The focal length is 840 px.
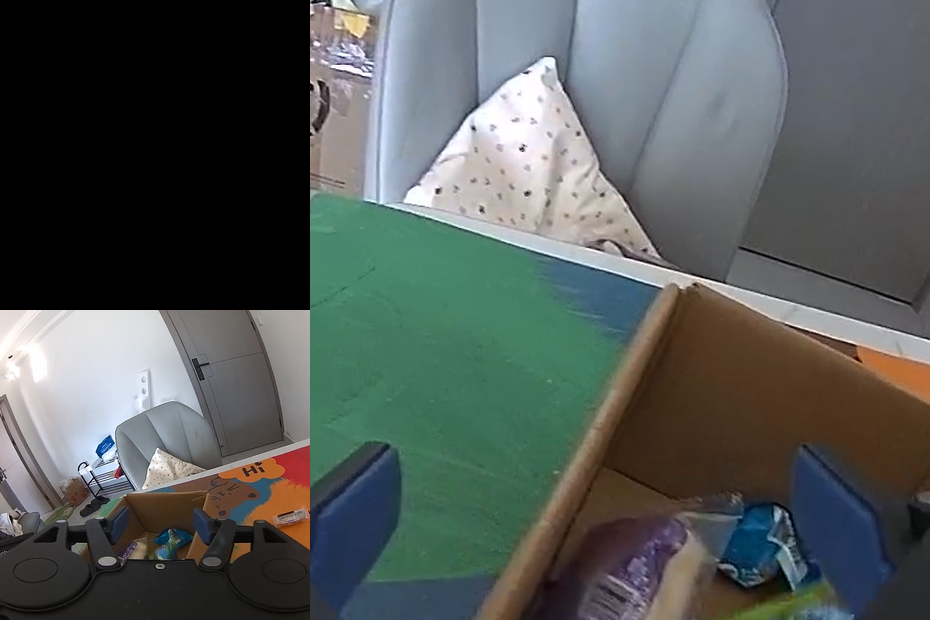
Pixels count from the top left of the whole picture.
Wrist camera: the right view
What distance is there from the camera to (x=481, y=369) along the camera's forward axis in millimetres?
385

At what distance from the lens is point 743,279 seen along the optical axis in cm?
201.2

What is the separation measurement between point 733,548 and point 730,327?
0.084 metres

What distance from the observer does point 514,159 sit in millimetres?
772

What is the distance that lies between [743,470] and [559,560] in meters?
0.100

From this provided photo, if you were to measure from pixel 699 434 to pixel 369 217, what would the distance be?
0.783 ft

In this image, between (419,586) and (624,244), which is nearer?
(419,586)

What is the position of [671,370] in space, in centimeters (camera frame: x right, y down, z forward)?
(1.9, 2.3, 31.6)

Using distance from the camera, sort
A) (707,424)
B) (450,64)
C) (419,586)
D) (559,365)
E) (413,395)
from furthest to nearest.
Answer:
(450,64), (559,365), (413,395), (707,424), (419,586)

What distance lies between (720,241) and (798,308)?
424 mm

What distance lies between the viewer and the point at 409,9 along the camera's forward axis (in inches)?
25.83

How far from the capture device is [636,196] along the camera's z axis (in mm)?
930

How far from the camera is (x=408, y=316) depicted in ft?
1.305

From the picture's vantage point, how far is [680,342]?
308 millimetres

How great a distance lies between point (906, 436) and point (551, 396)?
165 mm

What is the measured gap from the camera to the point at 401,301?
0.407 meters

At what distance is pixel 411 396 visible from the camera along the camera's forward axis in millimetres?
357

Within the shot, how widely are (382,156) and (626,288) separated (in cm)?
31.7

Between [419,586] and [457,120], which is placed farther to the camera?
[457,120]

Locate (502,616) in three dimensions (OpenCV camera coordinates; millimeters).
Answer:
(-26, 69, 178)

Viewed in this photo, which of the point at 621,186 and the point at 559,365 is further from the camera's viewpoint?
the point at 621,186

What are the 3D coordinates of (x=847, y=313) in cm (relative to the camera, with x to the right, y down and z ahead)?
(56.7, 1.2, 203.6)

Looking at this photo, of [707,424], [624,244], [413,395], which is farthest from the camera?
[624,244]
